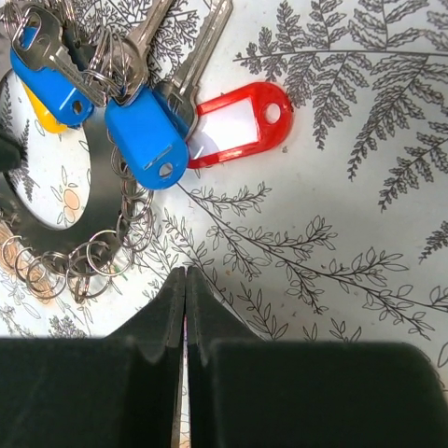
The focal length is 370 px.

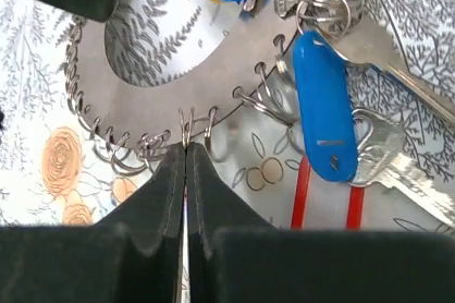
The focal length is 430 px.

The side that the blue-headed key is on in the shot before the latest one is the left.
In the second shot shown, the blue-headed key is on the right.
